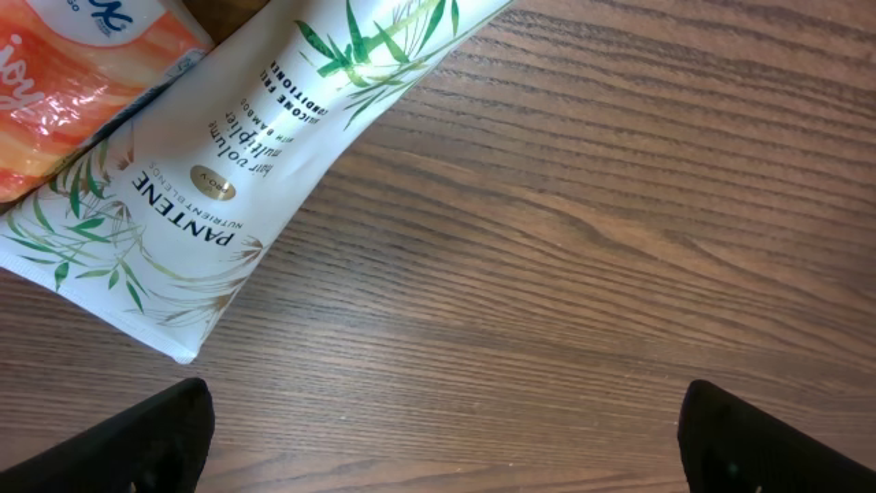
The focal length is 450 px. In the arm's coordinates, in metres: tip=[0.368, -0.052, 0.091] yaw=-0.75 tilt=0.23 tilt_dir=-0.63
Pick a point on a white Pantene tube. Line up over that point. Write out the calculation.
White Pantene tube: at (144, 233)
Where the gripper would land: (384, 229)
Error right in the image ≈ -0.075 m
Error up in the image ≈ 0.019 m
Image right, in the arm's axes = (cos(yaw), sin(yaw)) = (cos(-0.75), sin(-0.75)) = (0.732, -0.682)
Image up, in the arm's axes = (-sin(yaw), cos(yaw)) = (0.682, 0.732)
Move = error right * image right + error up * image up = -0.075 * (0.732, -0.682) + 0.019 * (0.682, 0.732) = (-0.042, 0.065) m
New position = tip + move = (0.368, -0.052) + (-0.042, 0.065) = (0.326, 0.013) m
Length of the move = sqrt((-0.042)^2 + 0.065^2) = 0.077 m
Lined up to begin with (within 0.02 m)? 0.077 >= 0.02, so no
